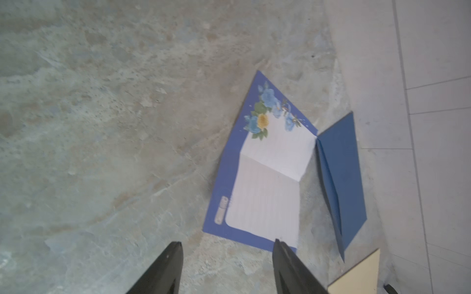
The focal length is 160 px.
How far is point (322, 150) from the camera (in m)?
0.248
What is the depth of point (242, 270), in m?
0.190
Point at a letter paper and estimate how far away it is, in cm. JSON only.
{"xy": [265, 183], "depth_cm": 19.7}
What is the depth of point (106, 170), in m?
0.120
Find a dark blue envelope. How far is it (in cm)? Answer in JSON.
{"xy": [342, 178], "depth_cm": 27.5}
